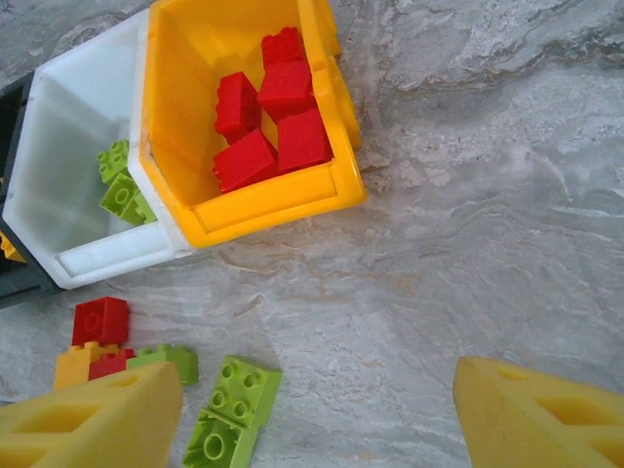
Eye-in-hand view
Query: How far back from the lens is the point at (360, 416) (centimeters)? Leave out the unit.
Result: 20.8
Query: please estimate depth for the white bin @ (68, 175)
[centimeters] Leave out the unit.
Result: 30.6
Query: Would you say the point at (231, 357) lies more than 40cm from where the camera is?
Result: no
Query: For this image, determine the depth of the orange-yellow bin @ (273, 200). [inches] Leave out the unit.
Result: 9.0
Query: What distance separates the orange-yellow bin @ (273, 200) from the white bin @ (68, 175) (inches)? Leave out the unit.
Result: 7.6
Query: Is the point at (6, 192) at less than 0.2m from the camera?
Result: no
